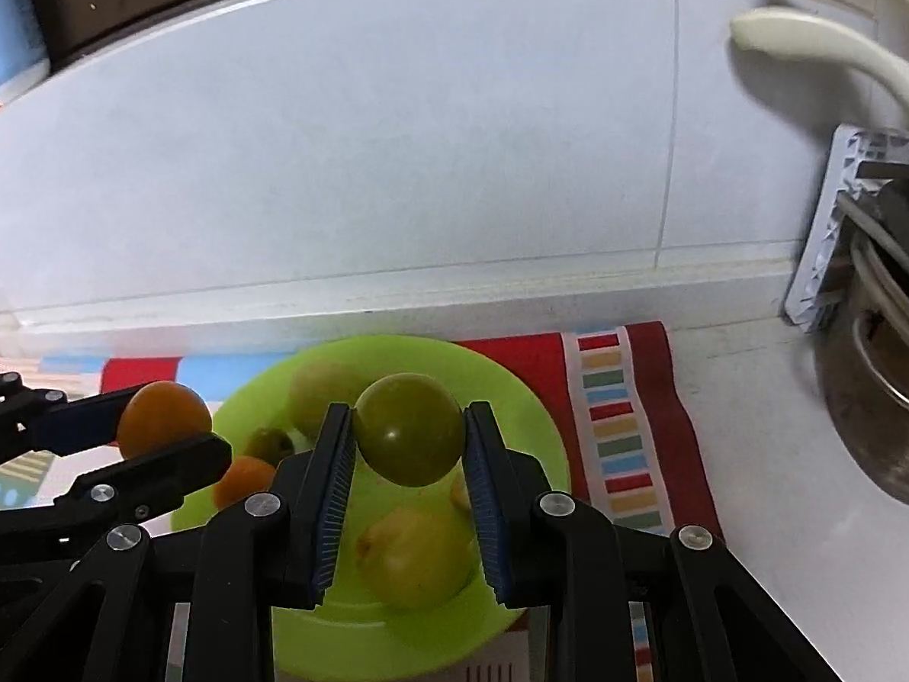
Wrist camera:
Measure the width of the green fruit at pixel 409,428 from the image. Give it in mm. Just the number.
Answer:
29
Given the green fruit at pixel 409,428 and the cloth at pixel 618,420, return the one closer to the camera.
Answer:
green fruit
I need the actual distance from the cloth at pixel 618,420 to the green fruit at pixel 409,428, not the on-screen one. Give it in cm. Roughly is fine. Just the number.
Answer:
20
